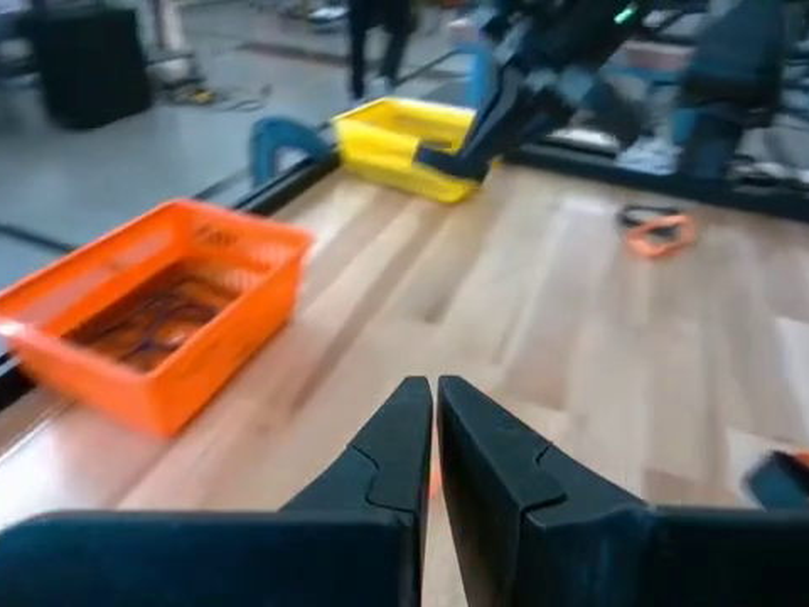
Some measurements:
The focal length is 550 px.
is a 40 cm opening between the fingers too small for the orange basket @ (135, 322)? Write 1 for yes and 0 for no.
0

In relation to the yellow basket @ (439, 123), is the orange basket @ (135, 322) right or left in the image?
left

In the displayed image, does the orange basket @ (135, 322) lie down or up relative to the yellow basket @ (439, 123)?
down

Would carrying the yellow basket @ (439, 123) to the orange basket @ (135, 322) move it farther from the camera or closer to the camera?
closer

